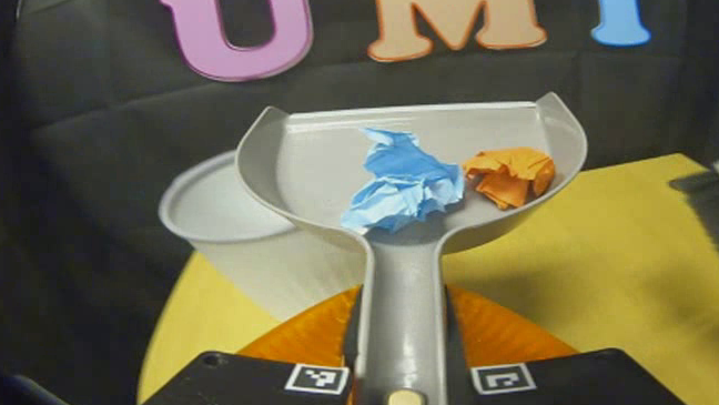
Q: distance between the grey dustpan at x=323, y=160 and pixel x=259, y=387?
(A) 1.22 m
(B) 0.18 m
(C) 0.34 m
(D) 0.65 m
B

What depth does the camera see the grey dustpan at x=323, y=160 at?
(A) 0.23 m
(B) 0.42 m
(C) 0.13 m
A

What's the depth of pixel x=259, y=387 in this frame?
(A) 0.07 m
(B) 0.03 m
A

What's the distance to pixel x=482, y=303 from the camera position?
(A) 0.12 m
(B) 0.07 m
A

